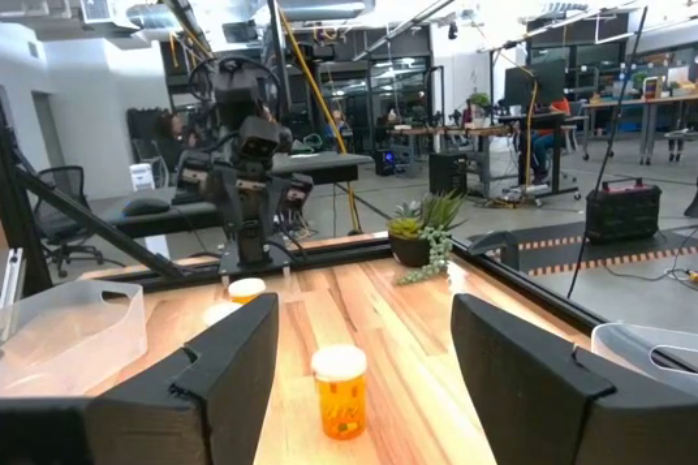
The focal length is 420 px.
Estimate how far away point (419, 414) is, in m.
0.374
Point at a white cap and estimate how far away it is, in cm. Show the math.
Location: (337, 364)
Edges: (311, 363), (366, 363)
Apparent size = 366 - 311 = 55 px
True size ≈ 4.6 cm
Depth = focal length × true size / apparent size = 420 × 4.6 / 55 = 35.1 cm
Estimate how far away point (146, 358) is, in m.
0.508
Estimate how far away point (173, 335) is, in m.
0.562
